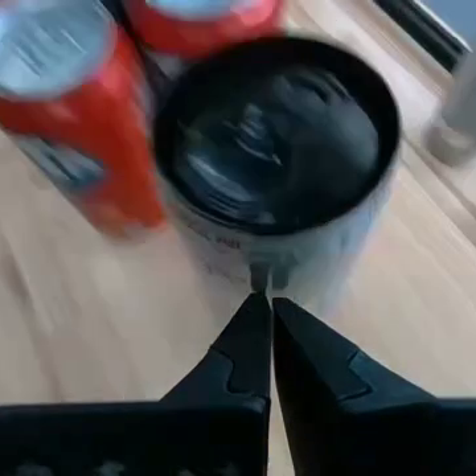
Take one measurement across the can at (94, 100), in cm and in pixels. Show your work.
Actual span ≈ 5.5 cm
Endpoints: (17, 142), (141, 76)
Span in the image = √((141 − 17)² + (142 − 76)²) = 140 px
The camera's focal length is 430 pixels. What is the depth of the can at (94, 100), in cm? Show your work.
Depth = focal length × actual span / span in the image = 430 × 5.5 / 140 = 16.9 cm
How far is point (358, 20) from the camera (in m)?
0.506
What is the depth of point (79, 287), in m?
0.406
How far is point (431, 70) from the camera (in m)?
0.469
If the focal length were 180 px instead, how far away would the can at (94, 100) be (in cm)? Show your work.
Depth = focal length × actual span / span in the image = 180 × 5.5 / 140 = 7.1 cm
